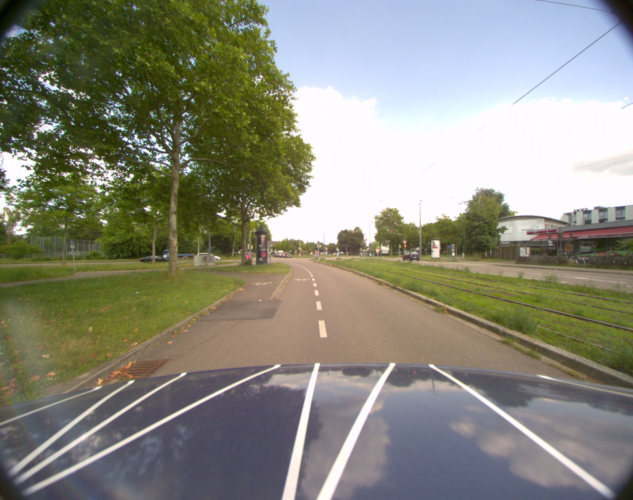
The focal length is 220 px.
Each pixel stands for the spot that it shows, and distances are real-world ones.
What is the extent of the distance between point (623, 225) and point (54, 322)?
36.8 meters

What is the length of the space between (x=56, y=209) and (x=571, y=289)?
48618 millimetres

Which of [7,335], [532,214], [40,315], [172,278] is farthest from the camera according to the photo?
[532,214]

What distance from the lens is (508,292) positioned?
8706 mm

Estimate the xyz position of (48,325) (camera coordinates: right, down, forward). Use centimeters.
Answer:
(-557, 150, 460)

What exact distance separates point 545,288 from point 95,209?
1546 inches

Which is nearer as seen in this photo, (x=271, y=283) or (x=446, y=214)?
(x=271, y=283)

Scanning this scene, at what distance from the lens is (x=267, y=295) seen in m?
8.41

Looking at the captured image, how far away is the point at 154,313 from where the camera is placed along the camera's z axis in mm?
4827

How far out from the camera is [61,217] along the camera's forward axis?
25.9 metres

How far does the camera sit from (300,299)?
789 cm

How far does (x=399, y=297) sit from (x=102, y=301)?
9.31 meters

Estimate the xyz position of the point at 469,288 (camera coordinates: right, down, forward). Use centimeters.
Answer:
(668, 156, 976)

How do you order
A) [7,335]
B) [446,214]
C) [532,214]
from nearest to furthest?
[7,335], [532,214], [446,214]

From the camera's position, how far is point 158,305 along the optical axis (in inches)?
243

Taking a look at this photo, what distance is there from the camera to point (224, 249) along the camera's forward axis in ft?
219

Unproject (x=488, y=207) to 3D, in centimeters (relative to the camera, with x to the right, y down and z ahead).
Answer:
(2828, -742, 3688)

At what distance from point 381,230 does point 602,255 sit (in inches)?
2264

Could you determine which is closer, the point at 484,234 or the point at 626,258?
the point at 626,258

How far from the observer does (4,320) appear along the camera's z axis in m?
5.00

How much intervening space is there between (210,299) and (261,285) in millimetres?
3773

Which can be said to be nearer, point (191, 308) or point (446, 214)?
point (191, 308)

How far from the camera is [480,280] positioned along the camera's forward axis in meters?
11.9
